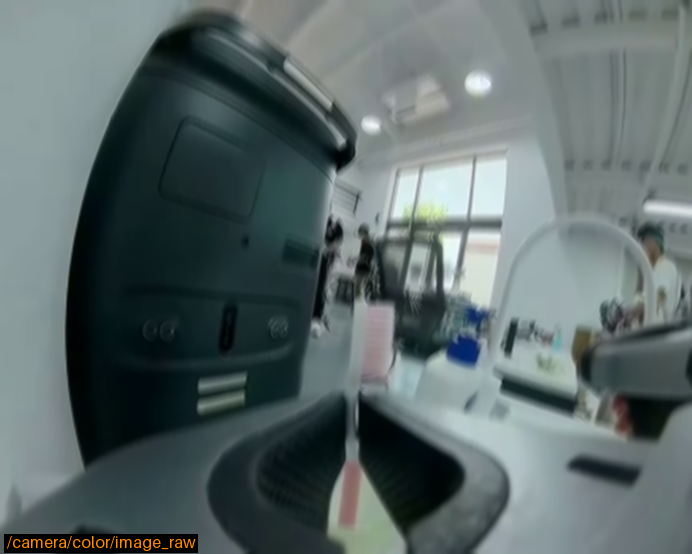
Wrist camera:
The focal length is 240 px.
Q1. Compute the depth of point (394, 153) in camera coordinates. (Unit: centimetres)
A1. 597.7 cm

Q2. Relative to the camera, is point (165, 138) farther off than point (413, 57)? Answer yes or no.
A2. No

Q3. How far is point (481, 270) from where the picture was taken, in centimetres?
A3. 458.7 cm

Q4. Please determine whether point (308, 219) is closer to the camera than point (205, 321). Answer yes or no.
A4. No

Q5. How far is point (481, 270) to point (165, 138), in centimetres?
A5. 530.7 cm

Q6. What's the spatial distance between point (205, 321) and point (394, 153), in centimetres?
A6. 676.9 cm

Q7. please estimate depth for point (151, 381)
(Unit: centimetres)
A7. 29.2 cm

